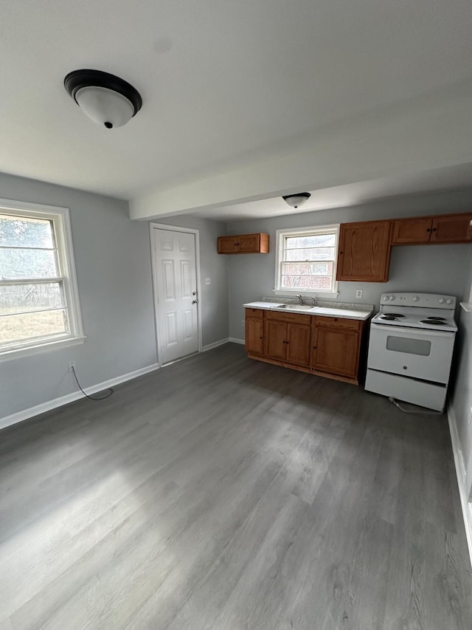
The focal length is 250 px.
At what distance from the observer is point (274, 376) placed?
3.62 meters

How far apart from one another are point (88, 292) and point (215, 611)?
9.78 ft

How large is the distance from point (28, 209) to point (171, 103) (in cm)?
204

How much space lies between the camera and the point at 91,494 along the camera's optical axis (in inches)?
69.4

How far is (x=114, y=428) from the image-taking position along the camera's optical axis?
2469 mm

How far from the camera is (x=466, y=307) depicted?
213 centimetres

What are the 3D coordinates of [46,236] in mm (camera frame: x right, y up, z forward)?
(-2021, 835, 2703)

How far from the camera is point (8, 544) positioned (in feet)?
4.74

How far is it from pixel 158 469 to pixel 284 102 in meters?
2.57

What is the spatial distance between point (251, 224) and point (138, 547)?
14.5ft

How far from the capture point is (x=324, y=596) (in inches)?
47.4

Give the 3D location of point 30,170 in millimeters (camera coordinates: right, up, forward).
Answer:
(-1839, 1288, 2266)

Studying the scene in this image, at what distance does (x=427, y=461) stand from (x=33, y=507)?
9.48ft

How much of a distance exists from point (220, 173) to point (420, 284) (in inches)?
109

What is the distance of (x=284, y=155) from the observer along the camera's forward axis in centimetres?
199

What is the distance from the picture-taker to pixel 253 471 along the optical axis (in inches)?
76.7

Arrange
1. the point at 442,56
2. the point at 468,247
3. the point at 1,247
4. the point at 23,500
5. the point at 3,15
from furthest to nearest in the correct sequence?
the point at 468,247 > the point at 1,247 > the point at 23,500 > the point at 442,56 > the point at 3,15

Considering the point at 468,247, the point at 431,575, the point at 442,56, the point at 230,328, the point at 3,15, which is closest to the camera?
the point at 3,15

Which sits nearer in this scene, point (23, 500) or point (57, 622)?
point (57, 622)

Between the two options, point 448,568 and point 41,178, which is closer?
point 448,568

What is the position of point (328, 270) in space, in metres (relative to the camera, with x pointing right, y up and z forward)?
(1.44, 0.69, 3.93)

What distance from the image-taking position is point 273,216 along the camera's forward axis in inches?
166
